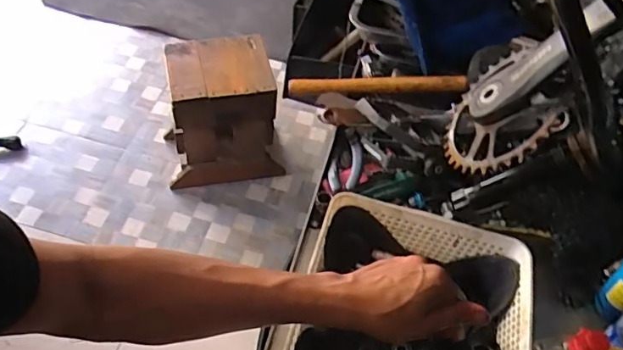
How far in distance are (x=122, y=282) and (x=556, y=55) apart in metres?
0.40

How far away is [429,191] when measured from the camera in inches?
29.84

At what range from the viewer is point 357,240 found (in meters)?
0.70

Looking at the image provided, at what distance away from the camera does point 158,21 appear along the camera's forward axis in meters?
2.33

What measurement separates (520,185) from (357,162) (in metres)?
0.30

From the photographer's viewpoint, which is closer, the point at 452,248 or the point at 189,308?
the point at 189,308

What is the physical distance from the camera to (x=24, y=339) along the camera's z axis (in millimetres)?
1430

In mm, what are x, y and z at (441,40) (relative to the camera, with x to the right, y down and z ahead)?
(191, -199, 842)

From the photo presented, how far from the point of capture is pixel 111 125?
1.94 meters

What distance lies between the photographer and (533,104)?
492mm

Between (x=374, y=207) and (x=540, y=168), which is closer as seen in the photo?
(x=540, y=168)

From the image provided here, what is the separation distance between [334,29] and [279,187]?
66.9cm

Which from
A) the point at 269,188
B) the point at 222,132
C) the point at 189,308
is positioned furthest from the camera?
the point at 269,188

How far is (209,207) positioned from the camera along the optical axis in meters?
1.77

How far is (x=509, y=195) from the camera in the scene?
20.81 inches

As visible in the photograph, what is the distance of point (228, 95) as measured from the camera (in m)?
1.52

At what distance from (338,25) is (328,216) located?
770mm

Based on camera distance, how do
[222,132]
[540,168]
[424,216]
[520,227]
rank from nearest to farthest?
[540,168] → [424,216] → [520,227] → [222,132]

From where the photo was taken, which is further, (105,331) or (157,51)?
(157,51)

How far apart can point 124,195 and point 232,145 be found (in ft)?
1.32

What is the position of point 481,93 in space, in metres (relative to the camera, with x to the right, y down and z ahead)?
(0.156, -0.074, 0.522)

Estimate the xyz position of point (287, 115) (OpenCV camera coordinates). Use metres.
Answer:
(-0.094, -0.217, 2.027)

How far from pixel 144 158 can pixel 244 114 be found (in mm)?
466
